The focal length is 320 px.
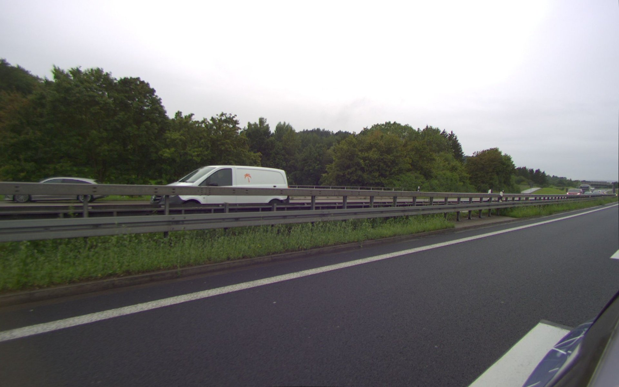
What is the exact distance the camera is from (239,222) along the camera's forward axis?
7.12m

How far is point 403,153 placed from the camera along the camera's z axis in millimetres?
46334

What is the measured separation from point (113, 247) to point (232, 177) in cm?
573

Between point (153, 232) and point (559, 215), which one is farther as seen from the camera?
point (559, 215)

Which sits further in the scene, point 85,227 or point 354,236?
point 354,236

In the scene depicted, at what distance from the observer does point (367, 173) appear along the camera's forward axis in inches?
1647

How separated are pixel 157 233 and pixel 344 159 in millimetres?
36179

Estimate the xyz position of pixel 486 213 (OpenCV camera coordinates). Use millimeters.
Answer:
(10388, 1285, 18318)

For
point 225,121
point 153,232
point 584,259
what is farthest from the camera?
point 225,121

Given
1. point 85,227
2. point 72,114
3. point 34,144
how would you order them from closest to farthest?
point 85,227 → point 34,144 → point 72,114

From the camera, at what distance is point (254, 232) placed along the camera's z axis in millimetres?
7224

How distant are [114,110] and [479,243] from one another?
28.3 metres

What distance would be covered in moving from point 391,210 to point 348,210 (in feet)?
7.33

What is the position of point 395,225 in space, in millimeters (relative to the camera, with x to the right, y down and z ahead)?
(3008, 1154, 10649)

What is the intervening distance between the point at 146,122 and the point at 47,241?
20768mm

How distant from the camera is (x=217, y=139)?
2851cm

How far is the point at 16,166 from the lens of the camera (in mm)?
21993

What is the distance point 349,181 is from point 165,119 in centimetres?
2557

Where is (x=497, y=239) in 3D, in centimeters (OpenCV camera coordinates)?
(598, 149, 997)

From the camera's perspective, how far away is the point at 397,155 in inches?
1778

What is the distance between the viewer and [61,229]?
5.16 meters

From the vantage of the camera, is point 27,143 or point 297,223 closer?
point 297,223

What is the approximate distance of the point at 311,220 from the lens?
8.47 metres
